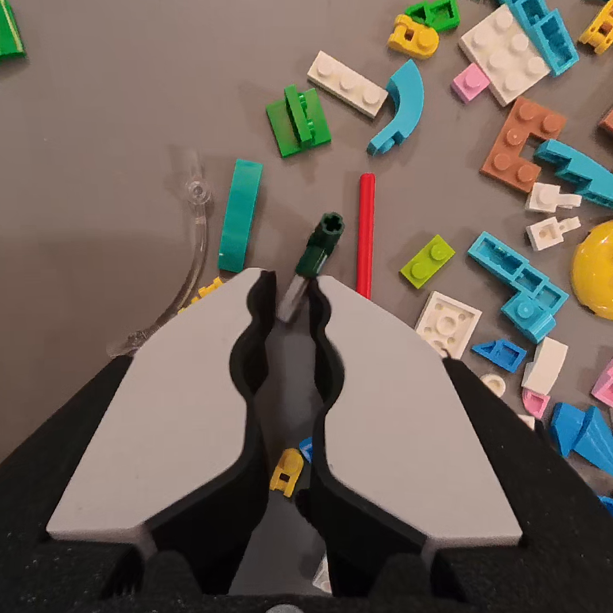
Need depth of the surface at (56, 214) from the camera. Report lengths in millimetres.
144 millimetres.
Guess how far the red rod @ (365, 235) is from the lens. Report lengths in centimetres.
14 centimetres.
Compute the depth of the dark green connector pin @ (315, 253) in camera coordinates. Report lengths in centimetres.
14 centimetres.
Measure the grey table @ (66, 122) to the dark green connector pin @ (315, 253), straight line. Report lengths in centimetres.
9 centimetres.
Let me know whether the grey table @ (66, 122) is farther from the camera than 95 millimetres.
Yes.
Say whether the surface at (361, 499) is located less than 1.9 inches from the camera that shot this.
No.
